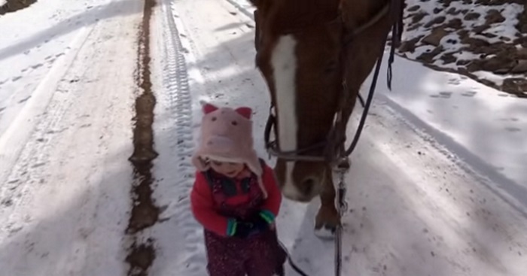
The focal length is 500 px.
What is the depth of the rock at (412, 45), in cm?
684.8
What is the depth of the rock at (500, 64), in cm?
544.5
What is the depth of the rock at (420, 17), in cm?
765.6
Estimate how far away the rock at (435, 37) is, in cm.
670.3
